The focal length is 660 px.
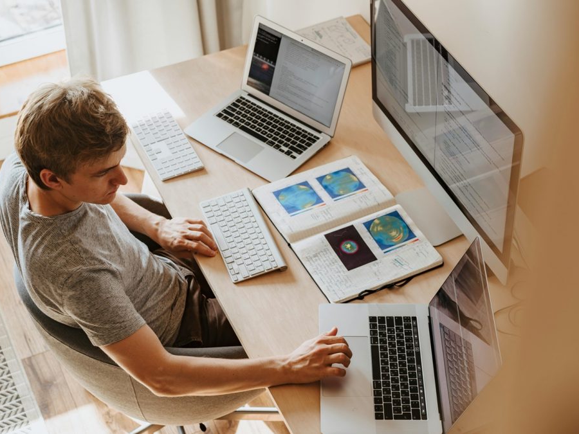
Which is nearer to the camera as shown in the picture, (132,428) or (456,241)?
(456,241)

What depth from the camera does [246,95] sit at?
6.07 feet

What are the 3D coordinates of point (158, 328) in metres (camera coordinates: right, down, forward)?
(-0.29, 0.24, 1.45)

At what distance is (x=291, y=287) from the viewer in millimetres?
1447

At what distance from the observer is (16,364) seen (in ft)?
7.17

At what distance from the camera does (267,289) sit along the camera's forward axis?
1.45 metres

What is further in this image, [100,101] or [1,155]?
[1,155]

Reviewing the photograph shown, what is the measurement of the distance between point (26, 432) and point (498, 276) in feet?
4.93

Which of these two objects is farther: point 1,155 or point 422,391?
point 1,155

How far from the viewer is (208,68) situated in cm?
199

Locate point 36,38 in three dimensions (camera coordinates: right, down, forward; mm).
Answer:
(-1113, -785, 2915)

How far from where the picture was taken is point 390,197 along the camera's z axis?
159cm

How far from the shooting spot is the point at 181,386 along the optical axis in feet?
4.21

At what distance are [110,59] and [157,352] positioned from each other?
1.64 metres

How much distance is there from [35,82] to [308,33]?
4.74ft

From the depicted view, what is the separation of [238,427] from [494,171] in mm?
1207

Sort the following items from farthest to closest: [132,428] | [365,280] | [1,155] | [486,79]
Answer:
[1,155], [132,428], [486,79], [365,280]

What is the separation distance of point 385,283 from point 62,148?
71 centimetres

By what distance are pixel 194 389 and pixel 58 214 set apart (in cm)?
43

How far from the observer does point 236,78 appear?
6.38 ft

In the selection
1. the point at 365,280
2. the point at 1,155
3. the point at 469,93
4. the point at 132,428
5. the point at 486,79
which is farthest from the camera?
the point at 1,155

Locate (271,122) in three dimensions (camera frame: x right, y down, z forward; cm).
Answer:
(-5, -25, 177)

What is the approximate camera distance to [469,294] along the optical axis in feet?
3.74
